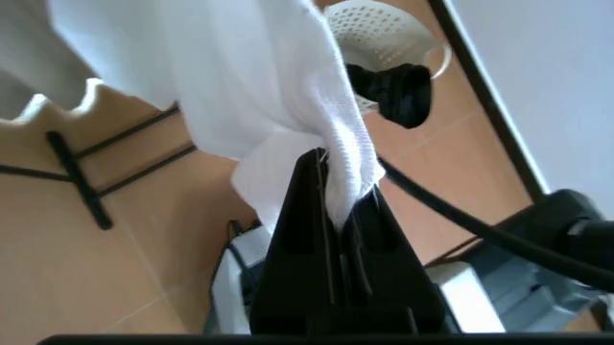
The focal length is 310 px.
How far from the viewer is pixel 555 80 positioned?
1232 mm

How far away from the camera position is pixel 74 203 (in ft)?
3.693

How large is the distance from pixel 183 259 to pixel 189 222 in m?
0.137

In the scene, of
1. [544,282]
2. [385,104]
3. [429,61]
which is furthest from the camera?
[429,61]

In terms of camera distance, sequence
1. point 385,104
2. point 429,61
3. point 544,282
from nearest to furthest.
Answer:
point 544,282, point 385,104, point 429,61

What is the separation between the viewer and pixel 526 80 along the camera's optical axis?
133.3 centimetres

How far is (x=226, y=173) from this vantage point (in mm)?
1248

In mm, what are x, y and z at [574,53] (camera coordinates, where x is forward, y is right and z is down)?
(1135, 989, -434)

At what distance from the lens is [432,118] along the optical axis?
1.499 meters

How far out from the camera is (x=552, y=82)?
1.247m

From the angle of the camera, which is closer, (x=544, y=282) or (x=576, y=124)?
(x=544, y=282)

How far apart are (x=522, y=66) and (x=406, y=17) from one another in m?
0.587

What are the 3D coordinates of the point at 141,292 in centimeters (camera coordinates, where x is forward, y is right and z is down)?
(113.0, -58.6, 43.8)

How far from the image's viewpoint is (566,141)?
1308mm

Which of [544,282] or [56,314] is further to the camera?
[56,314]

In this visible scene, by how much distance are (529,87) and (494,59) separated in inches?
7.72

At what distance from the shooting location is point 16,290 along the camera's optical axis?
1.056 metres

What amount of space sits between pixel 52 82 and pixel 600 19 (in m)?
1.777

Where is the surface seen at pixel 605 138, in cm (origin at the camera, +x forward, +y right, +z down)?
(117.6, 114.5, -12.7)

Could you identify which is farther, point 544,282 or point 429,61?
point 429,61

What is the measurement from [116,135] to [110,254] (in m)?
0.439

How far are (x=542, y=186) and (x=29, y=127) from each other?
217.8cm

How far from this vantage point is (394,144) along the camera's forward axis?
143.7cm
